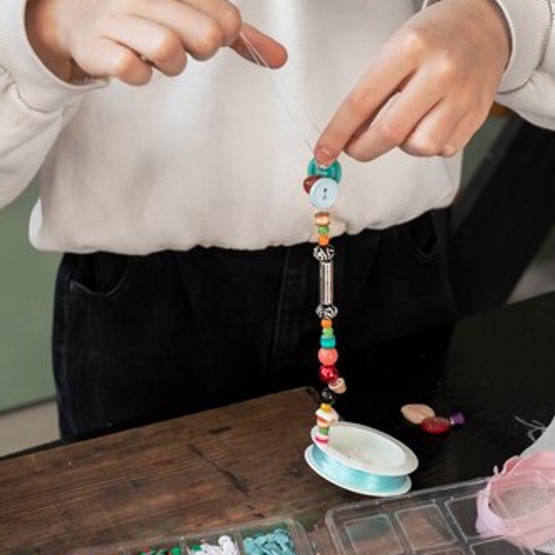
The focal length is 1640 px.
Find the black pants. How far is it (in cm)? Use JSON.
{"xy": [227, 320], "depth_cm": 115.6}
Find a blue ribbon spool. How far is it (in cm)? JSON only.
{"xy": [362, 460], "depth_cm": 100.5}
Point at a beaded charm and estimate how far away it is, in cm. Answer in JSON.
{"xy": [327, 305], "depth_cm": 102.0}
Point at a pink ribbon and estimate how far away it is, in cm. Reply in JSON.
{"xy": [540, 480], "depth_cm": 99.4}
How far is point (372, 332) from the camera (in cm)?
121.2
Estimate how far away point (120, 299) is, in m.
1.134
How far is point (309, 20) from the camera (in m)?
1.084
